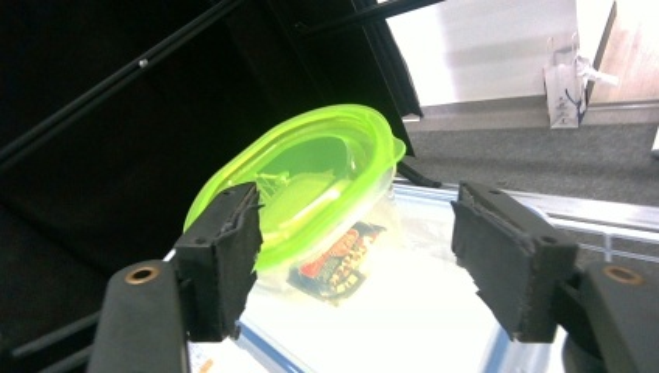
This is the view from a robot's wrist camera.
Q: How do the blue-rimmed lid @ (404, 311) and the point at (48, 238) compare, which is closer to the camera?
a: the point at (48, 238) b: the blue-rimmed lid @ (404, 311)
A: b: the blue-rimmed lid @ (404, 311)
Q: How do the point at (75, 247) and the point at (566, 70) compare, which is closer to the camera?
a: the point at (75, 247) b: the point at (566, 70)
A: a: the point at (75, 247)
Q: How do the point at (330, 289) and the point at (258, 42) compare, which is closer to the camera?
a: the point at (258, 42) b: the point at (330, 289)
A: b: the point at (330, 289)
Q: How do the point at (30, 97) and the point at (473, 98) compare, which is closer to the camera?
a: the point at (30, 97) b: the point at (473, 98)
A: a: the point at (30, 97)
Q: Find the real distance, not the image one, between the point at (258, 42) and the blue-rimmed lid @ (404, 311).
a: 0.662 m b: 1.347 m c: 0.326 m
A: b: 1.347 m
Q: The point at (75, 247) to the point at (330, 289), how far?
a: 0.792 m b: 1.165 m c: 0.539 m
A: b: 1.165 m
